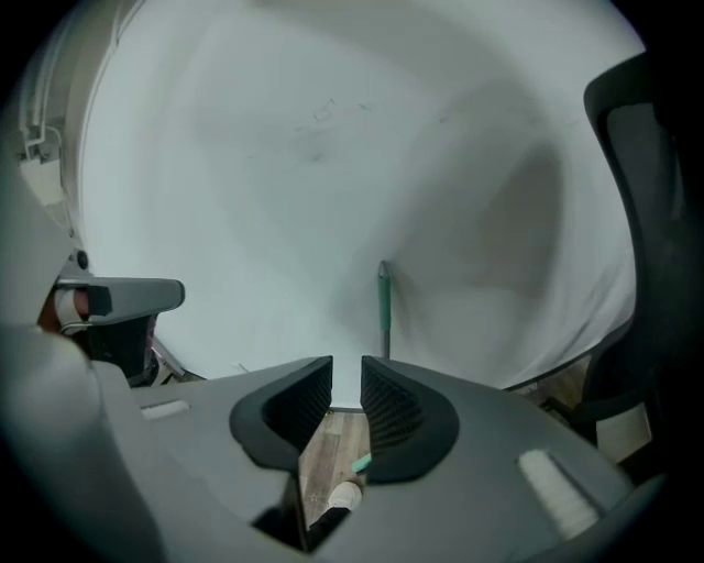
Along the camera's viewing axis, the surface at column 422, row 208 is 0.20 m out.
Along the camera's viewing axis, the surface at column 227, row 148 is 0.19 m out.
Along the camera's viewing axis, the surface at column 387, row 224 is 0.22 m out.
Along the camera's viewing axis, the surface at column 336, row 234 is 0.24 m out.
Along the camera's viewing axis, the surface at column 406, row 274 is 0.25 m out.
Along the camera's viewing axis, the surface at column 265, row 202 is 0.23 m out.
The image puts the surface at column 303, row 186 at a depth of 0.21 m.
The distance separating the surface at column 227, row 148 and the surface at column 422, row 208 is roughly 0.31 m.
